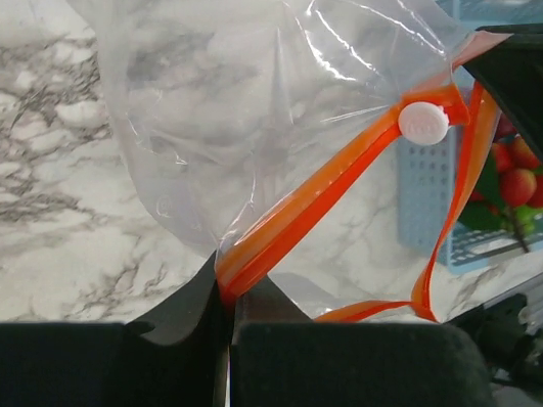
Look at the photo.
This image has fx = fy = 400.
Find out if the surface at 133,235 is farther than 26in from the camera nope
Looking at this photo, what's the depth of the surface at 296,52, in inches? approximately 15.9in
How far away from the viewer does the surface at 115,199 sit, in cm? approximately 34.9cm
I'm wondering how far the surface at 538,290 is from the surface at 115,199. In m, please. approximately 0.678m
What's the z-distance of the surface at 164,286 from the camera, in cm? approximately 38.4cm
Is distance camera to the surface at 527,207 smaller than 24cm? nope
